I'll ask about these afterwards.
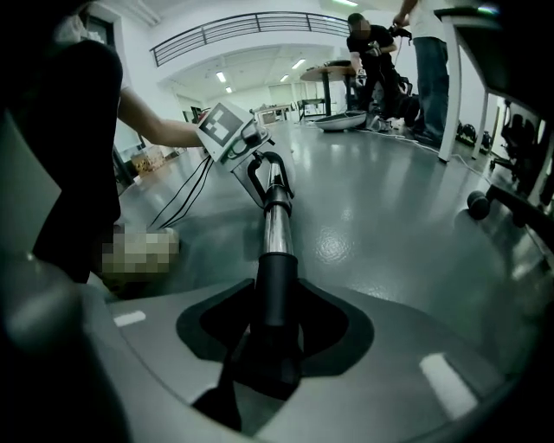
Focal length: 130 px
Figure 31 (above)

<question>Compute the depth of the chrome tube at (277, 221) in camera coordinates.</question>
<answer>6.3 inches.</answer>
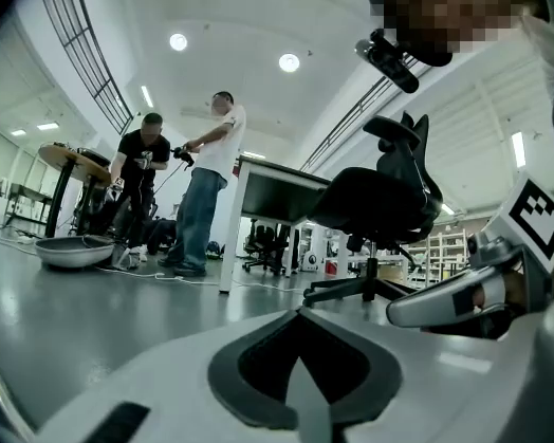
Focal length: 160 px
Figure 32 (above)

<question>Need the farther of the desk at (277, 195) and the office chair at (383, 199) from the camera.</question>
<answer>The desk.</answer>
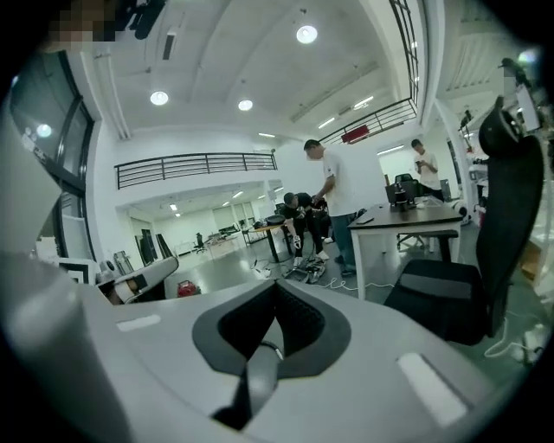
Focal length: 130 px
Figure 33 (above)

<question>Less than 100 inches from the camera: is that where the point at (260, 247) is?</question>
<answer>No.</answer>
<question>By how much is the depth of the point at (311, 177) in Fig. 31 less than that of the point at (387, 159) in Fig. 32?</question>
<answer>24.7 inches.</answer>
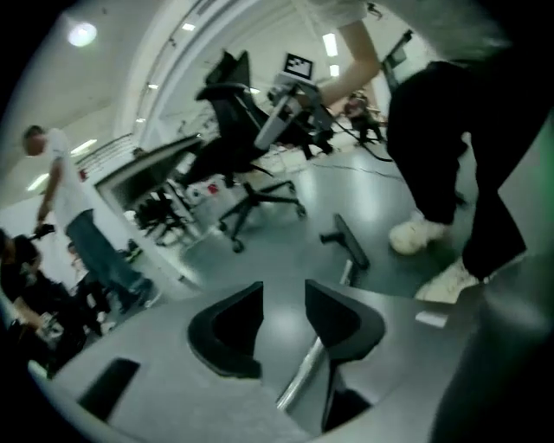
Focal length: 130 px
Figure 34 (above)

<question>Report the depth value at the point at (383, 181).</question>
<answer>23.6 inches.</answer>
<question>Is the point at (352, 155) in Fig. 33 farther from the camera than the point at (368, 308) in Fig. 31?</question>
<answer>Yes.</answer>
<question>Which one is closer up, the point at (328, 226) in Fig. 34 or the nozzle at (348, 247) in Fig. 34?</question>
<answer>The nozzle at (348, 247) in Fig. 34.</answer>
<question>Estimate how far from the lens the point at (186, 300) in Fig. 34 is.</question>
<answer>19.6 inches.</answer>
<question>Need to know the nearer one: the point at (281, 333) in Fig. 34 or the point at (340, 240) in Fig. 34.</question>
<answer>The point at (281, 333) in Fig. 34.</answer>
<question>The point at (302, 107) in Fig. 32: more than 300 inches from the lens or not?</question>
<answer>No.</answer>
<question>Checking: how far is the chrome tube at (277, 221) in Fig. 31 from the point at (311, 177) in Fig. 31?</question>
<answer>9.8 inches.</answer>
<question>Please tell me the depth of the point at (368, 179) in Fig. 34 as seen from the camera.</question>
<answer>26.6 inches.</answer>
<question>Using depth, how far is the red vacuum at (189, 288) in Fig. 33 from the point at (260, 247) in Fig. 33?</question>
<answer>111.0 inches.</answer>
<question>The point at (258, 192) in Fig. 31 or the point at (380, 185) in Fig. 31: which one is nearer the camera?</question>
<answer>The point at (258, 192) in Fig. 31.</answer>
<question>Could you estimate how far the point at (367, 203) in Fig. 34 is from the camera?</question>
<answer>21.1 inches.</answer>
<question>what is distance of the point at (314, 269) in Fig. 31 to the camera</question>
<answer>6.4 inches.</answer>
